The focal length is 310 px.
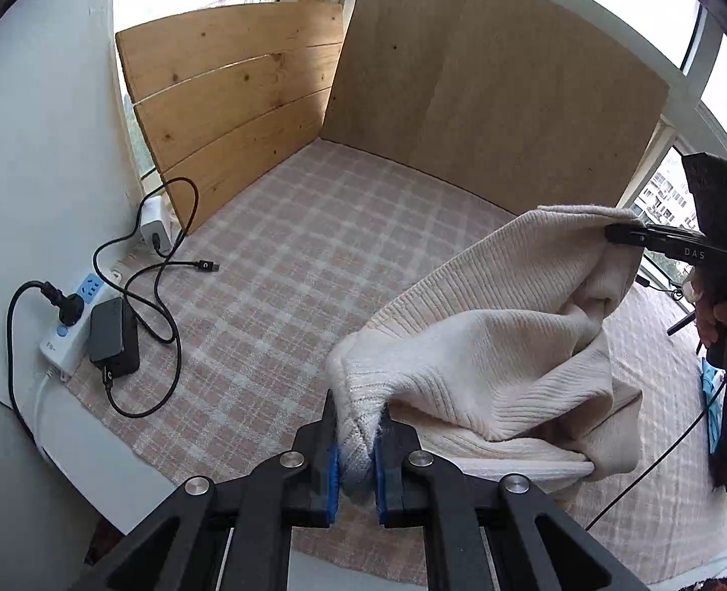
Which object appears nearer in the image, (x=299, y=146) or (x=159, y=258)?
(x=159, y=258)

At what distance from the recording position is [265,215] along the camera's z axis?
1.268 ft

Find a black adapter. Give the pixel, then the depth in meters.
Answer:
(113, 336), 0.214 meters

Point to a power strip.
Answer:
(64, 347)

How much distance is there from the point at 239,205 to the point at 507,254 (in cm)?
36.1

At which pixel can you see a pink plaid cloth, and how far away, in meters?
(282,278), 0.333 meters

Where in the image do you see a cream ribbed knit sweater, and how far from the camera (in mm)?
(503, 338), 139 mm

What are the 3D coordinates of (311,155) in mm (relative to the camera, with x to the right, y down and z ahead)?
(-88, -243, 493)

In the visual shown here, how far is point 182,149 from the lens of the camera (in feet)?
0.932

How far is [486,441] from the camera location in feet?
0.406

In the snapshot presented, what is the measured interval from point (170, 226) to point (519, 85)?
1.806ft

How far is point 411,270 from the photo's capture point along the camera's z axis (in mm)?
374

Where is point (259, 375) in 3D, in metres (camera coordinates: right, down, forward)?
(-0.095, 0.072, 0.265)

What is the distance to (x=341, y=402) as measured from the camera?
10.0 centimetres

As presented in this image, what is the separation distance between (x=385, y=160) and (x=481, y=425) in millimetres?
500

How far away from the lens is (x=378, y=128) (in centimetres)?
49.3

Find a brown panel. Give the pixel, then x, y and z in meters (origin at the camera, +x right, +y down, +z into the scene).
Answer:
(488, 86), at (0.203, -0.342, 0.388)

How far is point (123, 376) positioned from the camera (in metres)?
0.230

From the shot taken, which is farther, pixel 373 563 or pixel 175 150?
pixel 175 150

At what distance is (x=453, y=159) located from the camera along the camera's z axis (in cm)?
48.6

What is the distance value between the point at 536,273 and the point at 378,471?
0.403 feet

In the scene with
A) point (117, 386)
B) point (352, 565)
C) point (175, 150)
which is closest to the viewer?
point (352, 565)
